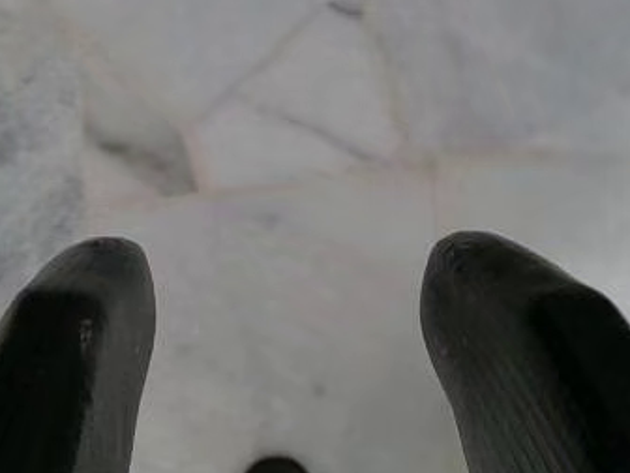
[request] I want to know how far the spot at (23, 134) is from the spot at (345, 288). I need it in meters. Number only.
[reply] 0.339
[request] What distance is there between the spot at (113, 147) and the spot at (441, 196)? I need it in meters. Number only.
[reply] 0.312
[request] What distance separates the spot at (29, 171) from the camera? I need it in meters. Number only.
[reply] 0.699
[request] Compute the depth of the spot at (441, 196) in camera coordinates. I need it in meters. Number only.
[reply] 0.727
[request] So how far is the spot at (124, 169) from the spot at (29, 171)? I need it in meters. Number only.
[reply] 0.091
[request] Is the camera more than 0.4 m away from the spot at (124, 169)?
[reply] Yes
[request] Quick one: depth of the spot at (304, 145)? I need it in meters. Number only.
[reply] 0.725
